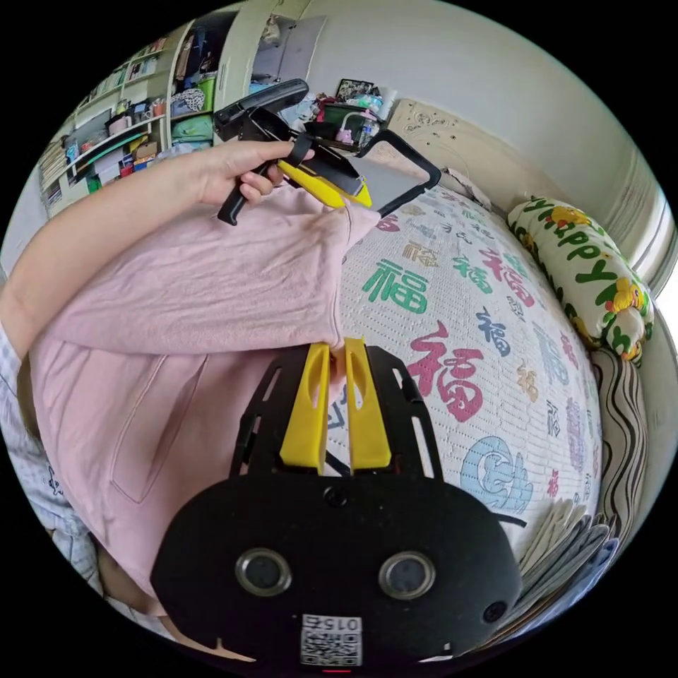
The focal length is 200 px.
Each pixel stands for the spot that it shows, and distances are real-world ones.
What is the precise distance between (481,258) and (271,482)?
633 millimetres

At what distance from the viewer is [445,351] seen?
24.7cm

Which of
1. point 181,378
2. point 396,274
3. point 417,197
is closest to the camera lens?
point 181,378

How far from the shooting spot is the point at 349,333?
23.0 cm

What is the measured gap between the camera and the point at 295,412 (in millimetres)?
74

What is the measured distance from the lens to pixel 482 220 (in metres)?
0.766

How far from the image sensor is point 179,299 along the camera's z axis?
17.0 cm

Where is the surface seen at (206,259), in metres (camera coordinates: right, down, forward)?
(-0.172, -0.107, 0.208)

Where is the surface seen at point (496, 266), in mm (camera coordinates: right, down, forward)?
(456, -224, 450)

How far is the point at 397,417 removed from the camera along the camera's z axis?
7.2 centimetres

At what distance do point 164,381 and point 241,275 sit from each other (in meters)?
0.138

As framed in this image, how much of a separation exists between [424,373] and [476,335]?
0.136m

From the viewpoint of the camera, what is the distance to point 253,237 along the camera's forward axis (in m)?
0.245

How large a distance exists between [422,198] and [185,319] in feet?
3.109

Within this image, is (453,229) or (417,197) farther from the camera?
(417,197)

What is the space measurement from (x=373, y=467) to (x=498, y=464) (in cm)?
25.1

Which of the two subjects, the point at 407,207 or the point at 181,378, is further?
the point at 407,207

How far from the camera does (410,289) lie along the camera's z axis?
29.6 cm

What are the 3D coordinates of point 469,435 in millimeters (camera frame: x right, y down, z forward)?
(153, 109, 192)

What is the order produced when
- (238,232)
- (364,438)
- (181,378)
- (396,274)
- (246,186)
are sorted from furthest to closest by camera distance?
(396,274), (238,232), (246,186), (181,378), (364,438)

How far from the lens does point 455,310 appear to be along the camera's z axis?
11.53 inches

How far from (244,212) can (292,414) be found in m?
0.365

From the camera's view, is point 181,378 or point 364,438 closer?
point 364,438
